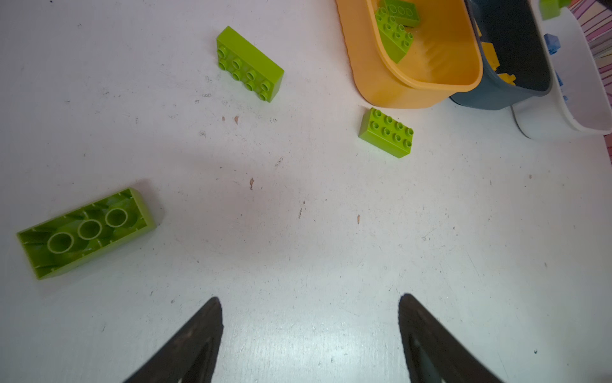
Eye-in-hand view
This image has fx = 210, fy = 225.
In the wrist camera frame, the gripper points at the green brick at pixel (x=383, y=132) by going up.
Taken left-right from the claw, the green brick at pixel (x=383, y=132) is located 9.2cm right.
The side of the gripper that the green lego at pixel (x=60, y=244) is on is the left.
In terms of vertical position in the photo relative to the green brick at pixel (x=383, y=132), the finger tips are further down.
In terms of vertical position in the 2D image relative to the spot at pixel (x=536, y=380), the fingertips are further up.
